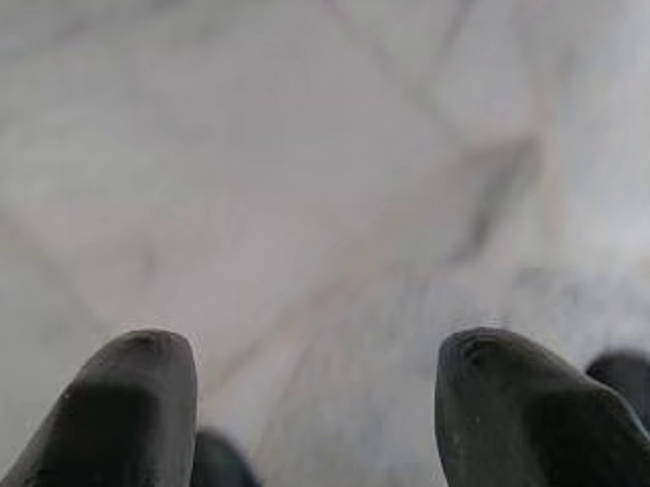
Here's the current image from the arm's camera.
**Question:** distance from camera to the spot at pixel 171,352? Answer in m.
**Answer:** approx. 0.093 meters

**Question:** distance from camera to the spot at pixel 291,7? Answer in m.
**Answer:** approx. 0.701 meters

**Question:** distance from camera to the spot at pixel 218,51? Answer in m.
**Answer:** approx. 0.693 meters

